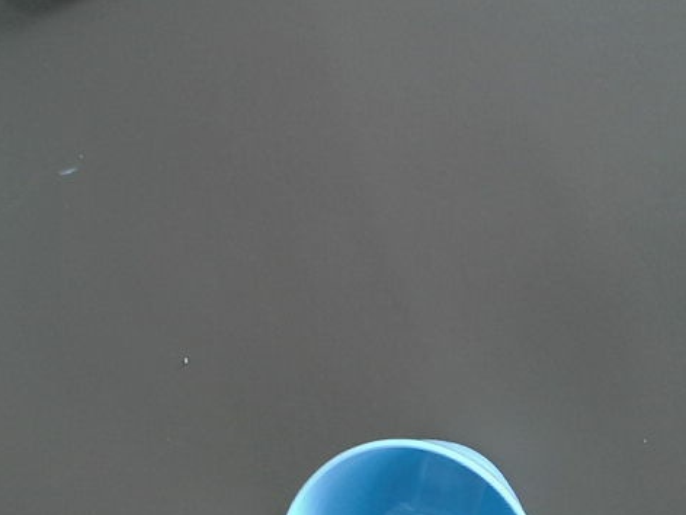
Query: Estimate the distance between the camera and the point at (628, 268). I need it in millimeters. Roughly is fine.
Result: 254 mm
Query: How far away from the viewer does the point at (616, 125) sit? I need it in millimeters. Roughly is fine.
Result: 263 mm
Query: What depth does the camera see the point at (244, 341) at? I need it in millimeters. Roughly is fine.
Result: 292 mm
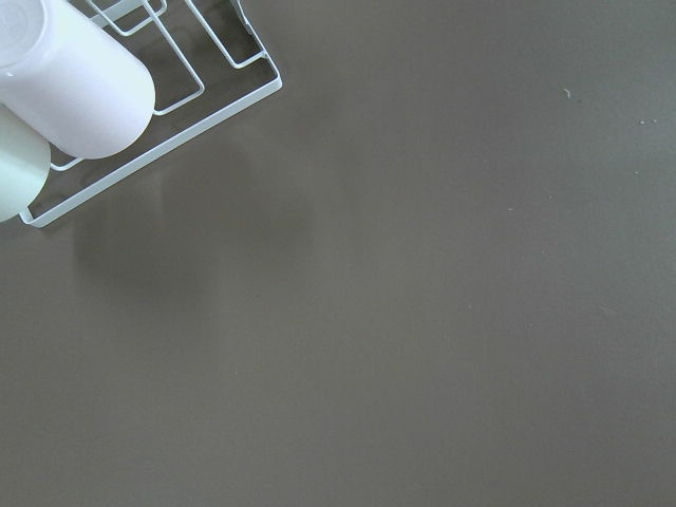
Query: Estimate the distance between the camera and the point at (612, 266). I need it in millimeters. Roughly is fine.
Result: 365 mm
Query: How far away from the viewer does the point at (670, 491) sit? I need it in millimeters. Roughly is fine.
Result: 339 mm
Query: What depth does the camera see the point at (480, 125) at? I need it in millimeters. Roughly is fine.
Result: 386 mm
